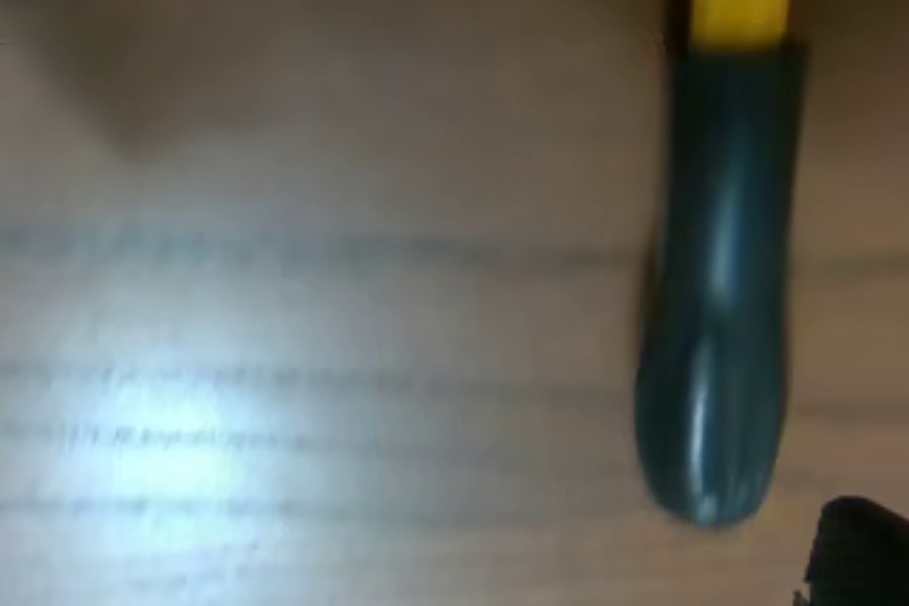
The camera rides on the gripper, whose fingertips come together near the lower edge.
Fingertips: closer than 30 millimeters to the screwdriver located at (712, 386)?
no
